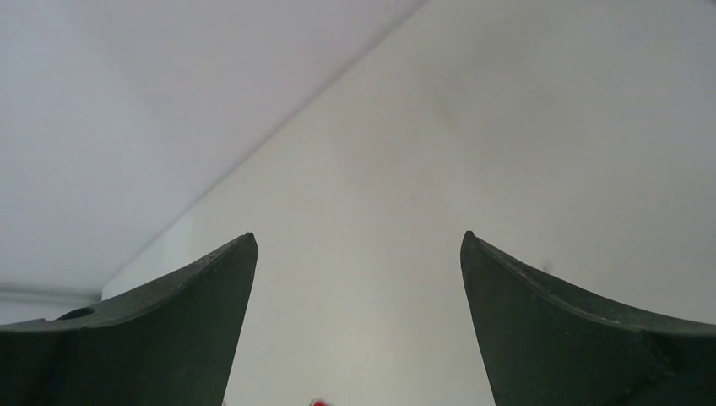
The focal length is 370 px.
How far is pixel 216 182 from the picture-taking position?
674mm

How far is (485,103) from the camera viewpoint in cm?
38.6

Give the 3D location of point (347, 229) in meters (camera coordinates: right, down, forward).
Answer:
(-0.017, 0.033, 0.449)

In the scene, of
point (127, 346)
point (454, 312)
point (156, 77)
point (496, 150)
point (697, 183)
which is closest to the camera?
point (127, 346)

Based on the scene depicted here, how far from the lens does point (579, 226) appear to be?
298 millimetres

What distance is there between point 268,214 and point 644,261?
0.453 meters

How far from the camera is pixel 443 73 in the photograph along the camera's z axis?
0.433 m

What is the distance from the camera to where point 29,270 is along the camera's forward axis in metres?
0.741

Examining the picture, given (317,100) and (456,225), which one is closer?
(456,225)

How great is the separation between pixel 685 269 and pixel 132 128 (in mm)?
654

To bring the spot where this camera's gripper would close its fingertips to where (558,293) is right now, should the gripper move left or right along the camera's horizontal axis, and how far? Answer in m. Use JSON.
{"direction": "right", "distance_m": 0.050}

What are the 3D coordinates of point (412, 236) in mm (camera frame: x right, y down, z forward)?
(55, 36, 391)

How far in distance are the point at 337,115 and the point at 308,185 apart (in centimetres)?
11.0

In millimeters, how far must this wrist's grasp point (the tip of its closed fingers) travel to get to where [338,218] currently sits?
316

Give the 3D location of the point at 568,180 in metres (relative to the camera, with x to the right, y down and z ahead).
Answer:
(0.180, -0.019, 0.314)

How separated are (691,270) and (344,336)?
0.308m

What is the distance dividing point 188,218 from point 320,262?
0.375 m

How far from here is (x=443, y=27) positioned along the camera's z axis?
17.93 inches

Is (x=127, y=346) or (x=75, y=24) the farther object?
(x=75, y=24)

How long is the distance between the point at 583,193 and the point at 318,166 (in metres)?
0.330

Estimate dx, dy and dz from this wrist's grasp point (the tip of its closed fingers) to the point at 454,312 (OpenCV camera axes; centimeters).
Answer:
(8.9, 8.5, 18.9)

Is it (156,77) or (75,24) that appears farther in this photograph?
(156,77)

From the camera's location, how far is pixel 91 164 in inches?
22.49

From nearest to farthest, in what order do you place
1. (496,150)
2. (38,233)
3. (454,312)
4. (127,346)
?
1. (127,346)
2. (454,312)
3. (496,150)
4. (38,233)

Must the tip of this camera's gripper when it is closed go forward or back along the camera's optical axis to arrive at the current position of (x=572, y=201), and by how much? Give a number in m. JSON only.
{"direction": "forward", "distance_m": 0.157}

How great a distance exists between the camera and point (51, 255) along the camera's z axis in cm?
72.0

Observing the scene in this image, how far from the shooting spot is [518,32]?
38.7cm
